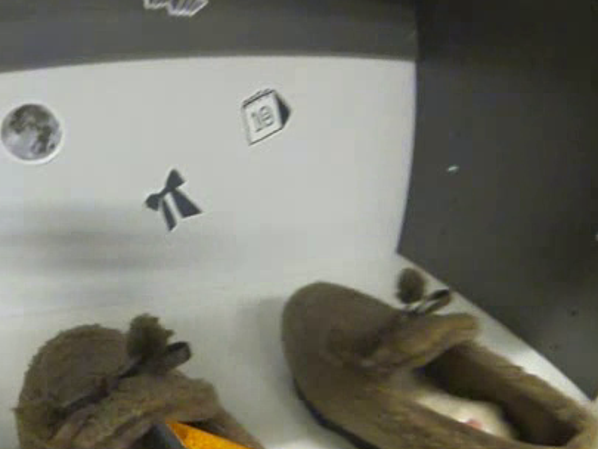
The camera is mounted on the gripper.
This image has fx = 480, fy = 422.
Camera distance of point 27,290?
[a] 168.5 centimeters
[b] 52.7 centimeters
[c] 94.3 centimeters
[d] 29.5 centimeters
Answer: d
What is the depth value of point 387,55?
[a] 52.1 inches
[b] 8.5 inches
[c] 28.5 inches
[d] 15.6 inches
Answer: d
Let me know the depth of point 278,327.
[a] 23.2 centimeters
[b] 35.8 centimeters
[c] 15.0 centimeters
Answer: b
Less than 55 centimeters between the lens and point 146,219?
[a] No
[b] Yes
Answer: b
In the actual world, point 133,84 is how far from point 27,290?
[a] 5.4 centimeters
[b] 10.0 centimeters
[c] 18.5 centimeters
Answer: c
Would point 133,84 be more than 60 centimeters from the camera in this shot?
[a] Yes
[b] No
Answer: b
